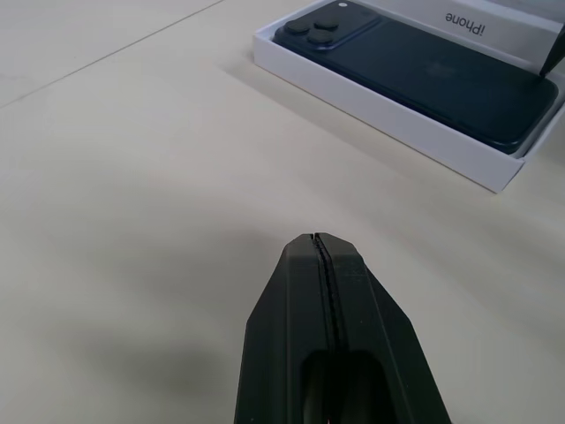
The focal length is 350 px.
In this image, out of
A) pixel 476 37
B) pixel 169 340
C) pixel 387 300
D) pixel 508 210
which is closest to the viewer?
pixel 387 300

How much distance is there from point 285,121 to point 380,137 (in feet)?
0.170

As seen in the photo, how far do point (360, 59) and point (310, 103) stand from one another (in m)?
0.038

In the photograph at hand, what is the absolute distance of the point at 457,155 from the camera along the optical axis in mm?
169

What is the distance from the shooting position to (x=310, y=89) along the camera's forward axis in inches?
8.15

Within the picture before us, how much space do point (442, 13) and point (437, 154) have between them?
0.129 meters

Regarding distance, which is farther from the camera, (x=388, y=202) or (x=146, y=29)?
(x=146, y=29)

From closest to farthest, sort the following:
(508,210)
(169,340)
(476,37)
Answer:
(169,340) → (508,210) → (476,37)

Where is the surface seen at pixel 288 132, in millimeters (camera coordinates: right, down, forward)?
(3, -44, 187)

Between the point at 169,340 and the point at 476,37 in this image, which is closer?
the point at 169,340

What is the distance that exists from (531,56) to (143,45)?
250mm

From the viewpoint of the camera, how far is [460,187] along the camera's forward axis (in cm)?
16.7

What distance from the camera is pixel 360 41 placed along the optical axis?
208 millimetres

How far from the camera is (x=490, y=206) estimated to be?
16.1cm

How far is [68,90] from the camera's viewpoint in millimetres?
204

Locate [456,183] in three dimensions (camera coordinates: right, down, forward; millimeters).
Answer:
(84, -15, 169)

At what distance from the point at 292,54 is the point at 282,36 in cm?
1.7

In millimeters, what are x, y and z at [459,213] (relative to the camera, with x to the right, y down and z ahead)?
(80, 0, 158)

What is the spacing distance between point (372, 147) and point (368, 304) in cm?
13.0

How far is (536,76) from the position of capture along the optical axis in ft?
0.624

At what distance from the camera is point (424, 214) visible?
0.157 metres

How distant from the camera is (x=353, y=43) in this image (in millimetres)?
206

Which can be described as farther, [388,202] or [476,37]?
[476,37]
